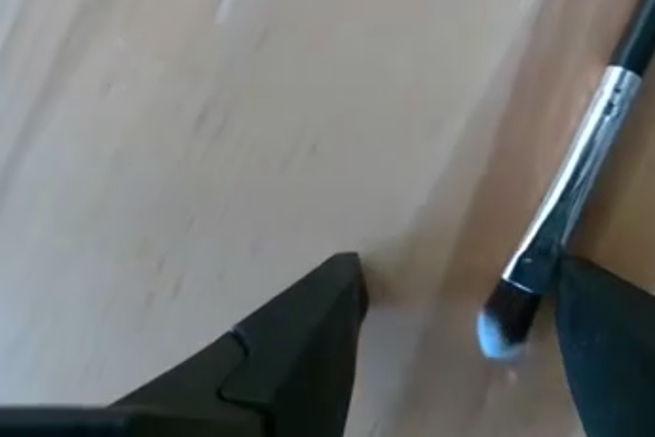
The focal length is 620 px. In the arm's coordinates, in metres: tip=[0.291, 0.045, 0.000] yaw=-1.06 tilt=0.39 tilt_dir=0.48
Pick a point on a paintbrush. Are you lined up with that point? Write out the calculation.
Paintbrush: at (608, 126)
Spot straight below the gripper: (457, 294)
Offset right in the picture ≈ 0.024 m
Offset up in the picture ≈ 0.028 m
Picture right, in the arm's axes = (cos(yaw), sin(yaw)) = (cos(-1.06), sin(-1.06)) = (0.489, -0.872)
Picture up, in the arm's axes = (-sin(yaw), cos(yaw)) = (0.872, 0.489)
Move = offset right × picture right + offset up × picture up = 0.024 × (0.489, -0.872) + 0.028 × (0.872, 0.489) = (0.036, -0.007) m
Target = tip + move = (0.291, 0.045) + (0.036, -0.007) = (0.327, 0.038) m
Length of the move = √(0.036² + (-0.007)²) = 0.037 m
Lined up (within 0.02 m)? 0.037 ≥ 0.02, so no
